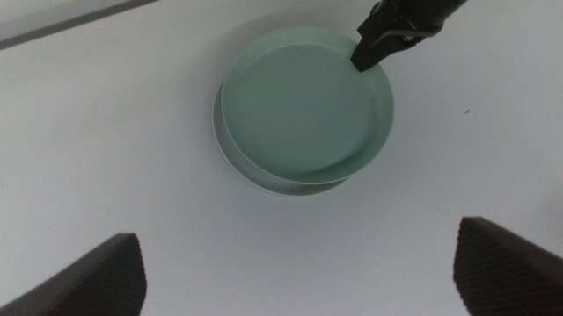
The green bowl seen at (303, 105) lies roughly 38 cm from the fingertips.
